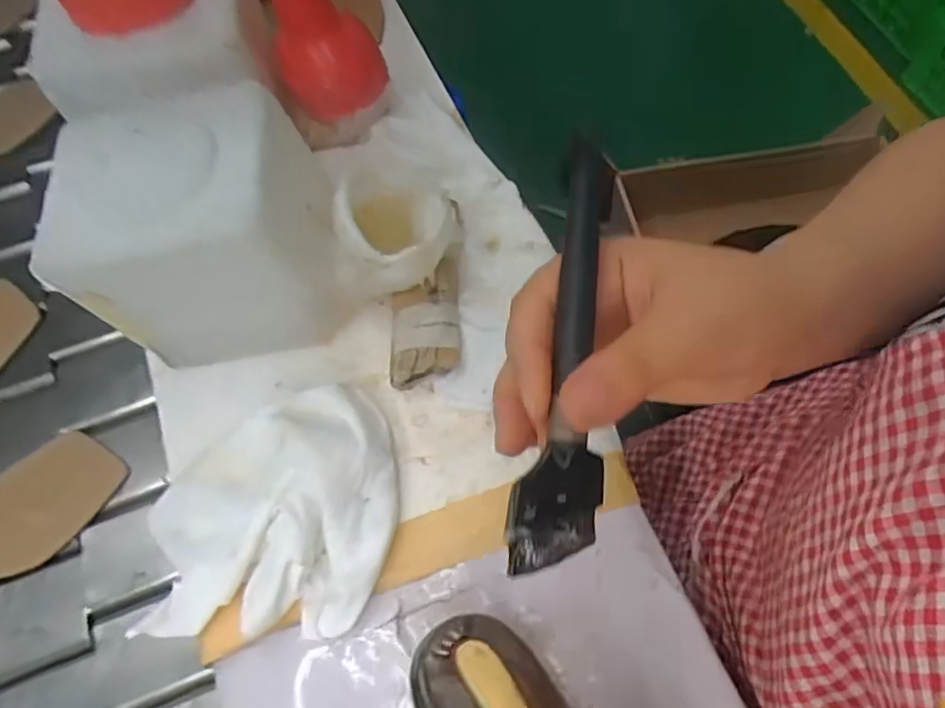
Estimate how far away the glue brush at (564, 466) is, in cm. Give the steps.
Edges: (602, 154), (525, 574)
Actual size across the line of sight ≈ 14.5 cm
Apparent size = √((602 − 525)² + (574 − 154)²) = 427 px
Focal length ≈ 650 px
Depth = focal length × actual size ÷ apparent size = 650 × 14.5 ÷ 427 = 22.1 cm
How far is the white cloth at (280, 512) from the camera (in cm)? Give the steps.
Edges: (147, 517), (399, 515)
Actual size across the line of sight ≈ 13.4 cm
Apparent size = √((399 − 147)² + (517 − 515)²) = 252 px
Depth = focal length × actual size ÷ apparent size = 650 × 13.4 ÷ 252 = 34.6 cm
